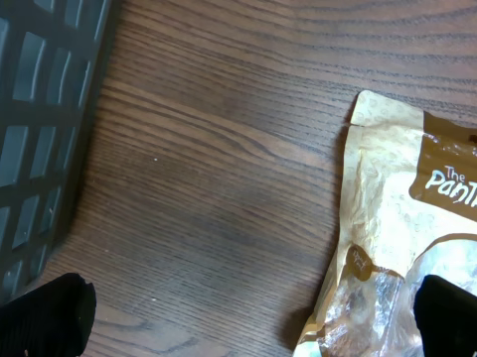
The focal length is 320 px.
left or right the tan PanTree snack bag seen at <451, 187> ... Right
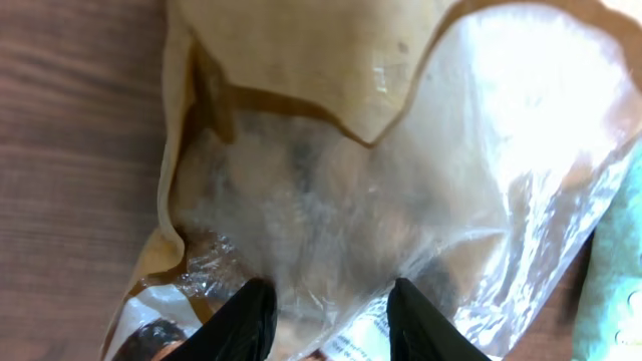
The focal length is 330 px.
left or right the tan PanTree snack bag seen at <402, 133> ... Right
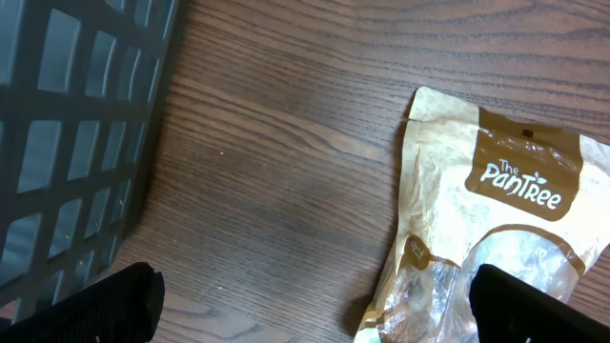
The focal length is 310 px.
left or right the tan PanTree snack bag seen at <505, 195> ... Right
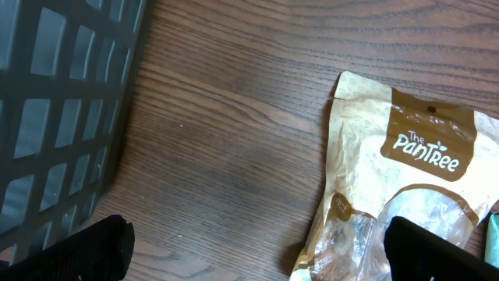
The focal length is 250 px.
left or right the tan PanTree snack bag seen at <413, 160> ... Right
